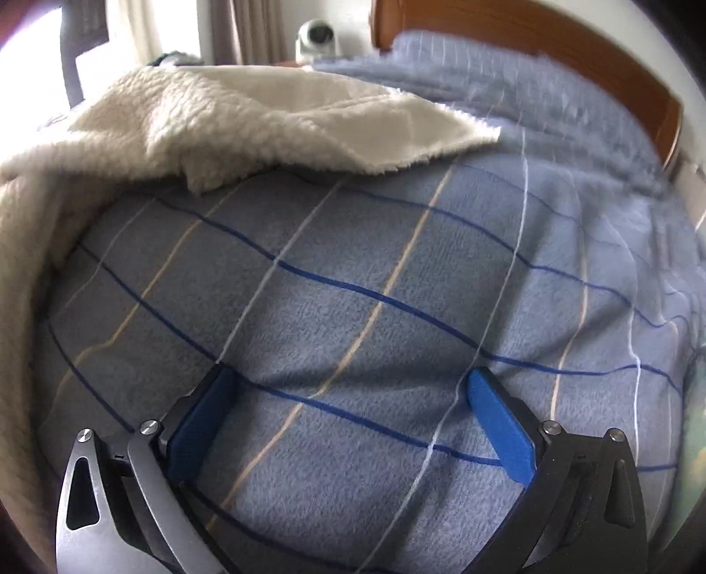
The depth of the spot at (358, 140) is 12.4 cm.
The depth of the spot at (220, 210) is 11.0 cm.
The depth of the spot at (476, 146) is 15.5 cm.
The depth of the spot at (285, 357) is 7.7 cm.
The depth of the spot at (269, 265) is 9.2 cm.
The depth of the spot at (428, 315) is 8.2 cm.
